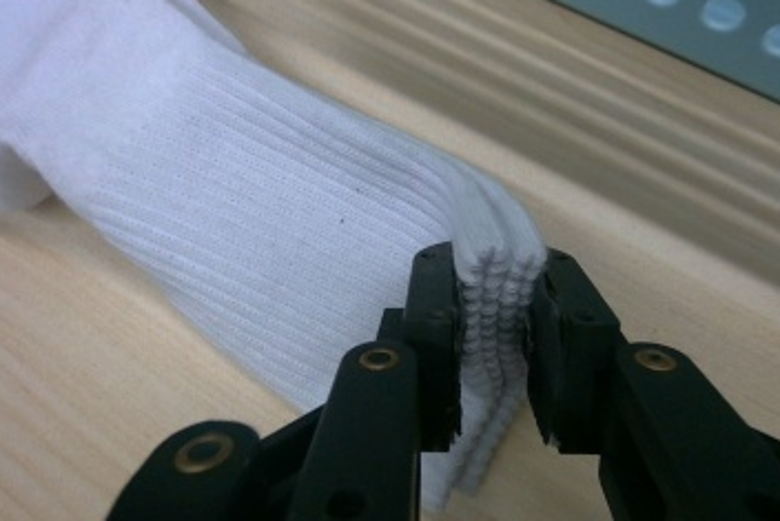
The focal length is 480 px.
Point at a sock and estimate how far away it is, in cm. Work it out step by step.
Position in the image: (255, 211)
Edges: (180, 311), (322, 99)
Size in the image = √((322 − 180)² + (311 − 99)²) = 255 px
True size ≈ 6.2 cm
Distance = focal length × true size ÷ size in the image = 480 × 6.2 ÷ 255 = 11.7 cm
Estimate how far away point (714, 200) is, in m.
0.125
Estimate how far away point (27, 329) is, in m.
0.135
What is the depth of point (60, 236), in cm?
14.0
